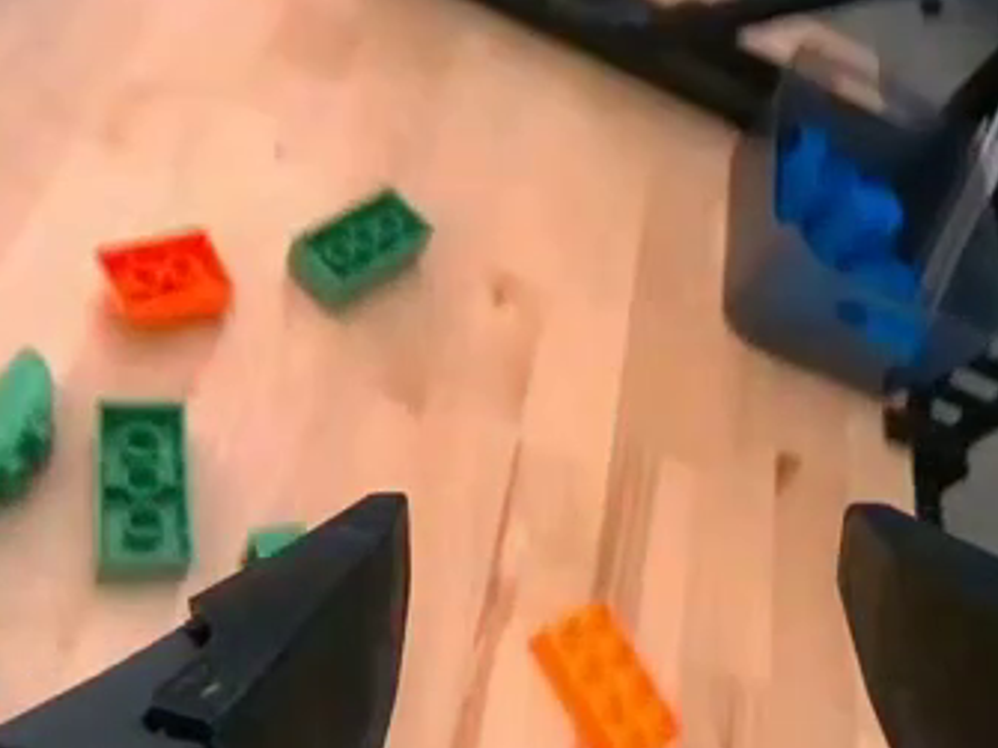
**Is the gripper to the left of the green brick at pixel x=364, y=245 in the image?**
No

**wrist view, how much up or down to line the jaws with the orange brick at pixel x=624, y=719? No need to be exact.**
8 in down

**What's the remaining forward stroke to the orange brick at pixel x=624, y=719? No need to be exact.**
9 in

